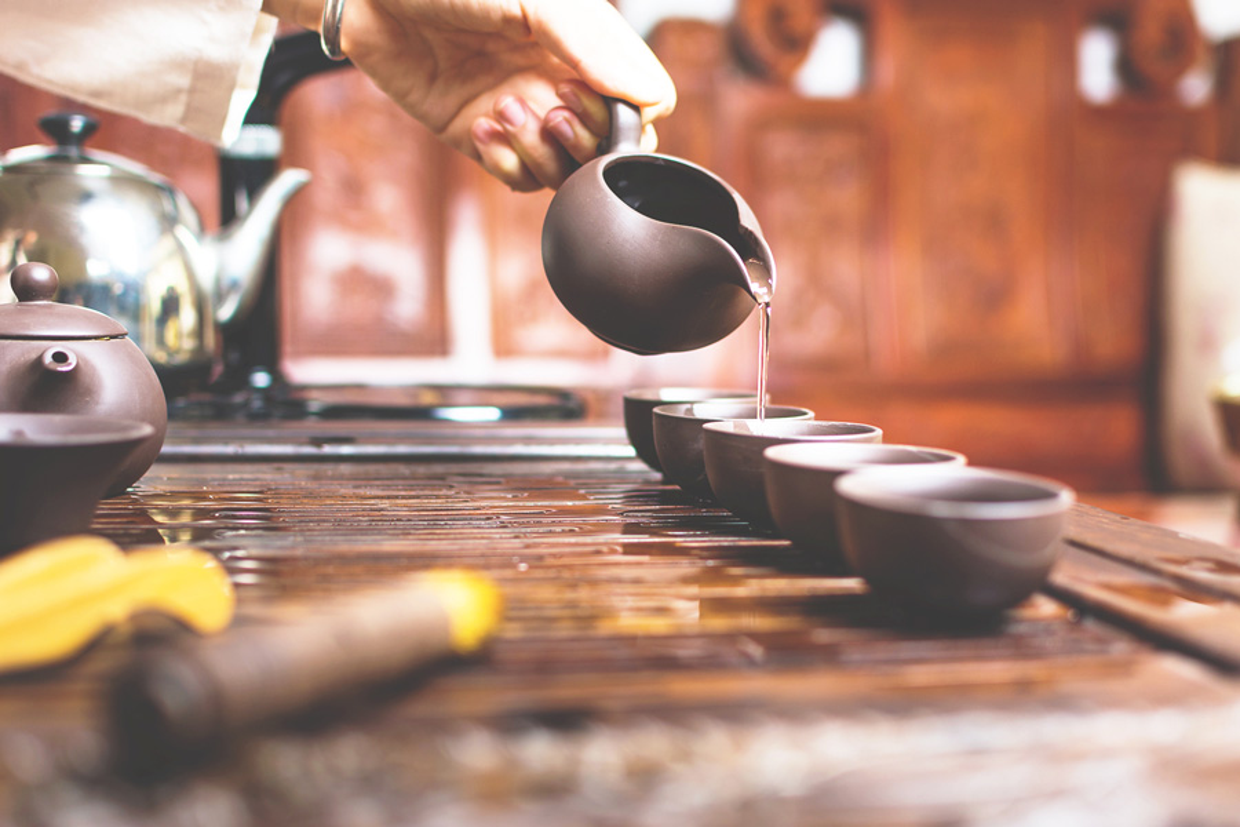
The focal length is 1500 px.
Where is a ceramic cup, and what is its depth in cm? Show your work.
Location: (951, 534)
Opposite edges: (841, 528), (1058, 542)
Size in the image = √((1058 − 841)² + (542 − 528)²) = 217 px
True size ≈ 5.8 cm
Depth = focal length × true size / size in the image = 1500 × 5.8 / 217 = 40.1 cm
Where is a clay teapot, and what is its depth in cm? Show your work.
Location: (653, 248)
Opposite edges: (571, 177), (741, 320)
Size in the image = √((741 − 571)² + (320 − 177)²) = 222 px
True size ≈ 8.3 cm
Depth = focal length × true size / size in the image = 1500 × 8.3 / 222 = 56.1 cm
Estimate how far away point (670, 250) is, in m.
0.539
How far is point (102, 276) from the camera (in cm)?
70.1
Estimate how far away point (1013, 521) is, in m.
0.394
